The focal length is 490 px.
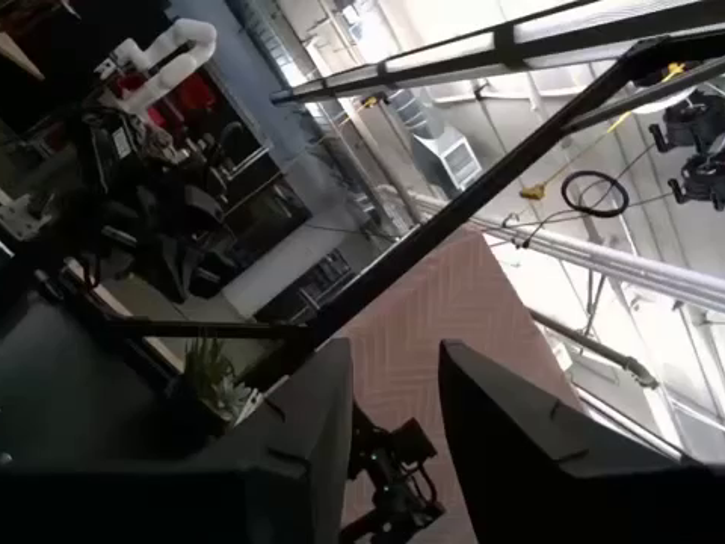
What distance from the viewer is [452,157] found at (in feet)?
13.316

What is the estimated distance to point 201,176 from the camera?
63.1 centimetres

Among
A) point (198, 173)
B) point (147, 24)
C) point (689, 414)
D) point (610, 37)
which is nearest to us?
point (198, 173)

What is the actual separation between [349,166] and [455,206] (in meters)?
4.286

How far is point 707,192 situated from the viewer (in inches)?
104.42

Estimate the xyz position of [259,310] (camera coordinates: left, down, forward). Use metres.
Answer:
(1.004, 0.373, 4.689)

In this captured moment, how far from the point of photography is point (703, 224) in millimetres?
2966

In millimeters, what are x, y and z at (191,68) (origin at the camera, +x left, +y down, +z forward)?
(903, -1067, 2535)

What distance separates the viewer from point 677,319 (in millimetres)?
3556

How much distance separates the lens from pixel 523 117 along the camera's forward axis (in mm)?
3405

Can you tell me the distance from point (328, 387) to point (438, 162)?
417.6cm

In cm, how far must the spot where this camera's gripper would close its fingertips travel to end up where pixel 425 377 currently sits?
168.1

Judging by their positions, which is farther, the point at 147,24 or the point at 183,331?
the point at 147,24

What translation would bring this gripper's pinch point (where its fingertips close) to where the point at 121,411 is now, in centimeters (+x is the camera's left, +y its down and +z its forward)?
(30.6, 15.4, 48.2)

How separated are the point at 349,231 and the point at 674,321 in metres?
2.877

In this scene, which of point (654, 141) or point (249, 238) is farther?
point (249, 238)

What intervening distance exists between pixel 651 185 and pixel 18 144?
4083 millimetres

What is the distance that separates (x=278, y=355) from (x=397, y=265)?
25.2 cm

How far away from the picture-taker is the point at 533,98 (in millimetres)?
3187

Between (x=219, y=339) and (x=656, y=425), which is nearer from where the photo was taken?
(x=219, y=339)

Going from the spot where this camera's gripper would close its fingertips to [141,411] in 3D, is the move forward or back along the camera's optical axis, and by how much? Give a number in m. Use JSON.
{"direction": "forward", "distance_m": 0.527}

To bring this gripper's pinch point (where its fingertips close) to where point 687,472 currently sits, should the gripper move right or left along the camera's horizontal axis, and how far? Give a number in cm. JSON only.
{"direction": "right", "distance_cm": 2.0}

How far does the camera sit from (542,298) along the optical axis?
14.839 ft

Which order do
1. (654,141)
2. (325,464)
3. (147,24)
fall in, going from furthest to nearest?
(147,24), (654,141), (325,464)

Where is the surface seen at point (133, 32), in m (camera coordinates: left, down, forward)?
(1.533, -1.601, 3.205)

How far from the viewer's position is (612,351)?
4.067 m

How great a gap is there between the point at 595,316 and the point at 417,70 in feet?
9.015
